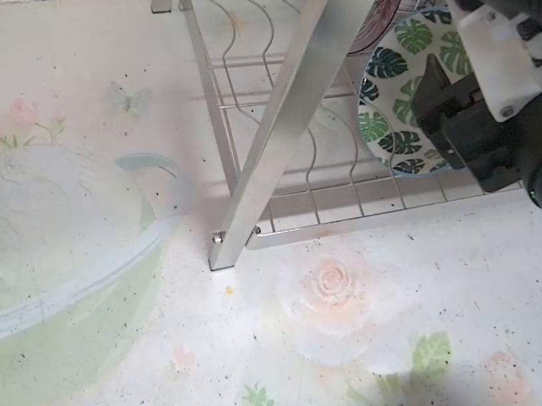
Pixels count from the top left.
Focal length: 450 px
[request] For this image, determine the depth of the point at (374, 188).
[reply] 438 millimetres or so.
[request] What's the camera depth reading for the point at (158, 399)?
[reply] 320 millimetres, roughly.
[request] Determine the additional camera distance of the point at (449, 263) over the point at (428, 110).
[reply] Around 139 millimetres, I think.
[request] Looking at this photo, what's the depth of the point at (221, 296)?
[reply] The camera is 360 millimetres from the point at (221, 296).
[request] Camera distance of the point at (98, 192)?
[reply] Roughly 366 millimetres.
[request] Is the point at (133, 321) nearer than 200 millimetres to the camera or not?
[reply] no
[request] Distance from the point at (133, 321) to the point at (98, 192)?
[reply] I get 106 millimetres.
